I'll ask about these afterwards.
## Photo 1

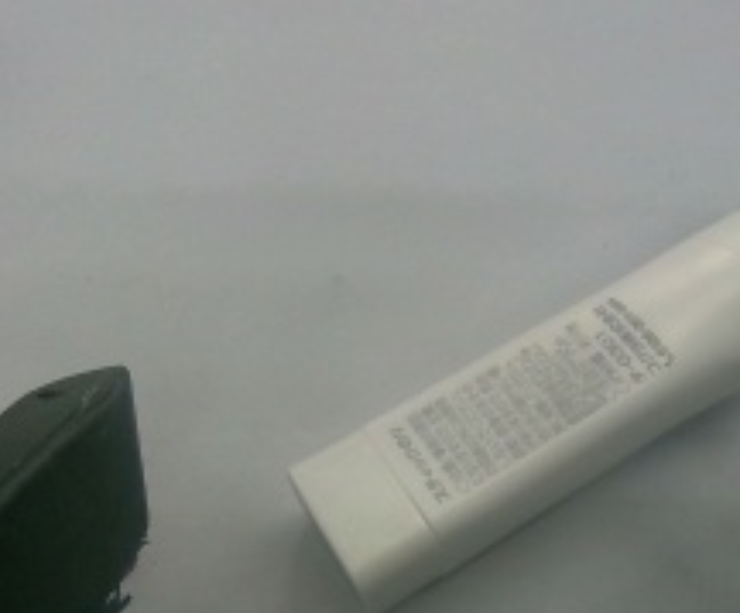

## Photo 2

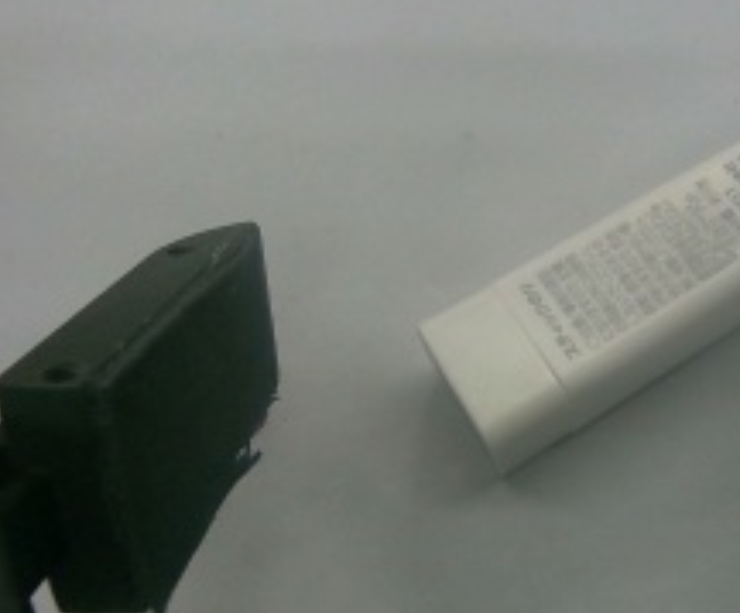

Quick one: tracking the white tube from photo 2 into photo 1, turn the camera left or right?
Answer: Left
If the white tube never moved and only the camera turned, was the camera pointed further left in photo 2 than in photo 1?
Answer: Yes
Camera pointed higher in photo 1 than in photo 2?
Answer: Yes
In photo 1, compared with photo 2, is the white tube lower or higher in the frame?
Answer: Lower
